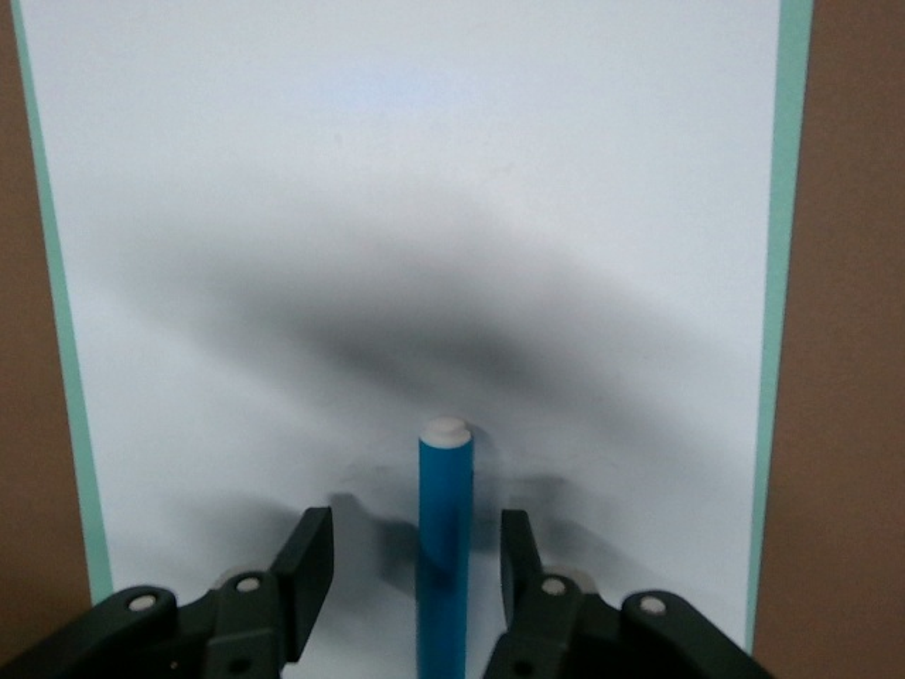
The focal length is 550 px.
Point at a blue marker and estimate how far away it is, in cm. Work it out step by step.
Pixel: (443, 550)
Opposite edges: (419, 549), (470, 550)
Size in pixels = sqrt((470 - 419)**2 + (550 - 549)**2) = 51 px
True size ~ 1.5 cm
Depth = focal length * true size / size in pixels = 550 * 1.5 / 51 = 16.2 cm
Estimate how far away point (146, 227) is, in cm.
16.2
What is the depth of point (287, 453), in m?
0.17
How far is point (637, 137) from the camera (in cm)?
15.4
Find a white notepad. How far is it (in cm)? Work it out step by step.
Pixel: (423, 211)
Opposite edges: (60, 339), (779, 339)
Size in pixels = 779 - 60 = 719 px
True size ~ 22.0 cm
Depth = focal length * true size / size in pixels = 550 * 22.0 / 719 = 16.8 cm
